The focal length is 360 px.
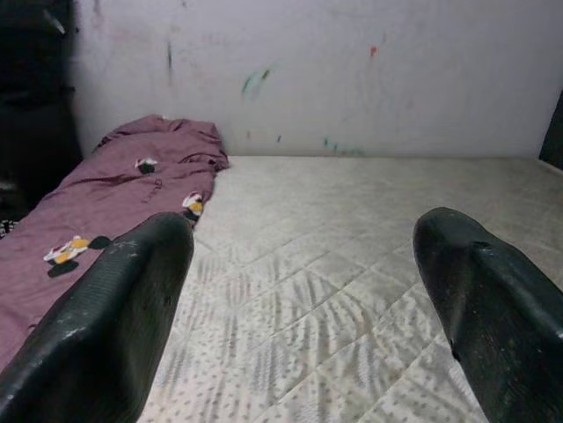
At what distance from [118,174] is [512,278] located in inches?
44.40

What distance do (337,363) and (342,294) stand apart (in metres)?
0.160

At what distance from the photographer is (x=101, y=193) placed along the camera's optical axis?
99.2 cm

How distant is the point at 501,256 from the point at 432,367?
569mm

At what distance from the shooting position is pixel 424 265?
96mm

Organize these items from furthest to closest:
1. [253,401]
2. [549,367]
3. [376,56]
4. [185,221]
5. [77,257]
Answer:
1. [376,56]
2. [77,257]
3. [253,401]
4. [185,221]
5. [549,367]

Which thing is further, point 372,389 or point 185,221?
point 372,389

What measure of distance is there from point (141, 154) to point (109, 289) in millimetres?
1179

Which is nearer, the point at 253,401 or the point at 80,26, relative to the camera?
the point at 253,401

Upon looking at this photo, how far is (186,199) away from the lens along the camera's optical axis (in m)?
0.986

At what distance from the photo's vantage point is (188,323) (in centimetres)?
62.9

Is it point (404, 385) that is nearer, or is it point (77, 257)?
point (404, 385)

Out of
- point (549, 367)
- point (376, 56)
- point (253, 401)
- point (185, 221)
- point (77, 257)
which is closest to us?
point (549, 367)

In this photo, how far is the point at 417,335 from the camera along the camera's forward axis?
610mm

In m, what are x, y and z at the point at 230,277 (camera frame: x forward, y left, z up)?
(0.740, 0.110, -0.134)

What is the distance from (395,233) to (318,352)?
1.395 feet

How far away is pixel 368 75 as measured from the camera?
1264 millimetres

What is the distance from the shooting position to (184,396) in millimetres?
510

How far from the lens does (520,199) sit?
3.471 feet

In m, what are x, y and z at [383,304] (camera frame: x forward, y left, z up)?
(0.675, -0.188, -0.175)

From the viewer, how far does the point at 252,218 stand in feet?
3.119

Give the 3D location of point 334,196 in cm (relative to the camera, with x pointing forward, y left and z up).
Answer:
(106.6, -15.2, 4.6)

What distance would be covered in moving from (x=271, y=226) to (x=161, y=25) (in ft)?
2.659
